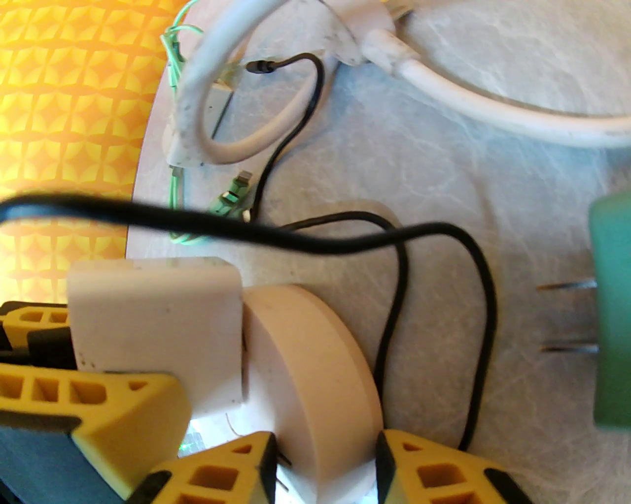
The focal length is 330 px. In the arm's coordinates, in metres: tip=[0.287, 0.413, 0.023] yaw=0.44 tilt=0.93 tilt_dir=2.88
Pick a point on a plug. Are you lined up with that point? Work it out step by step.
Plug: at (153, 325)
Where the gripper would land if it went straight down: (324, 432)
Error right in the picture ≈ -0.019 m
Error up in the picture ≈ 0.033 m
Picture right, in the arm's axes = (cos(yaw), sin(yaw)) = (cos(0.44), sin(0.44)) = (0.905, 0.426)
Picture up, in the arm's axes = (-sin(yaw), cos(yaw)) = (-0.426, 0.905)
Move = error right · picture right + error up · picture up = -0.019 · (0.905, 0.426) + 0.033 · (-0.426, 0.905) = (-0.031, 0.022) m
New position = tip + move = (0.287, 0.413) + (-0.031, 0.022) = (0.256, 0.435) m
Length of the move = √((-0.031)² + 0.022²) = 0.038 m
Lined up (within 0.02 m)? 0.038 ≥ 0.02, so no
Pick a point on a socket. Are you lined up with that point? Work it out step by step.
Socket: at (305, 364)
Where the gripper would land if it went straight down: (324, 432)
Error right in the picture ≈ 0.001 m
Error up in the picture ≈ 0.023 m
Picture right, in the arm's axes = (cos(yaw), sin(yaw)) = (cos(0.44), sin(0.44)) = (0.905, 0.426)
Picture up, in the arm's axes = (-sin(yaw), cos(yaw)) = (-0.426, 0.905)
Move = error right · picture right + error up · picture up = 0.001 · (0.905, 0.426) + 0.023 · (-0.426, 0.905) = (-0.009, 0.021) m
New position = tip + move = (0.287, 0.413) + (-0.009, 0.021) = (0.278, 0.434) m
Length of the move = √((-0.009)² + 0.021²) = 0.023 m
Lined up (within 0.02 m)? 0.023 ≥ 0.02, so no
